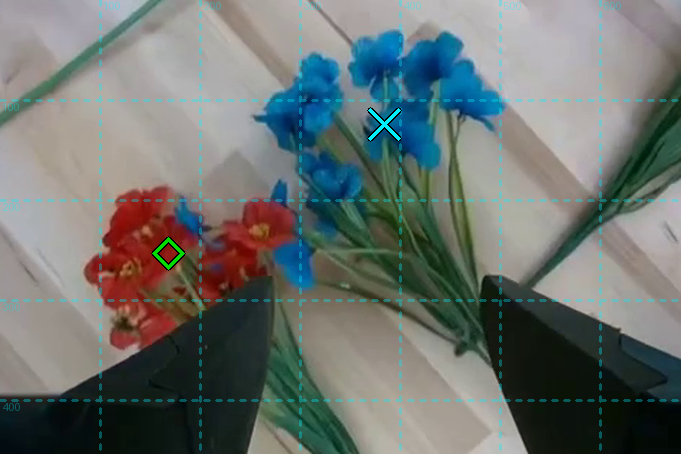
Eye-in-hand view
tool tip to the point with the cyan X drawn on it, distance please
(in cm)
13.2 cm

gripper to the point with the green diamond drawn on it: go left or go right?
left

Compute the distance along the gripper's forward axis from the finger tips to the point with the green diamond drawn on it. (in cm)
8.9 cm

